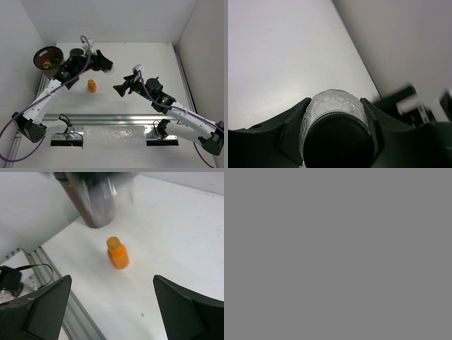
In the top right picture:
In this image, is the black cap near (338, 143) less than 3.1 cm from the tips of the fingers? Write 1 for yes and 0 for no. 0
